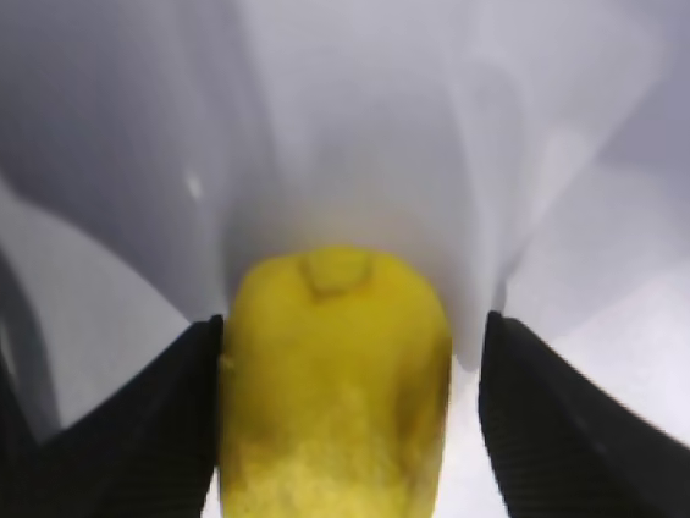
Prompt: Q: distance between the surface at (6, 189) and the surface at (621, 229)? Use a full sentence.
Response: Going straight from the surface at (6, 189) to the surface at (621, 229) covers 13.3 cm.

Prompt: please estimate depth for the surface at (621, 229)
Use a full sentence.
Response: The depth of the surface at (621, 229) is 12.2 cm.

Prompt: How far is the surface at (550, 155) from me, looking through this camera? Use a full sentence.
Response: The distance between the lens and the surface at (550, 155) is 11.8 cm.

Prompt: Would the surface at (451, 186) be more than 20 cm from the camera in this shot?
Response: No.

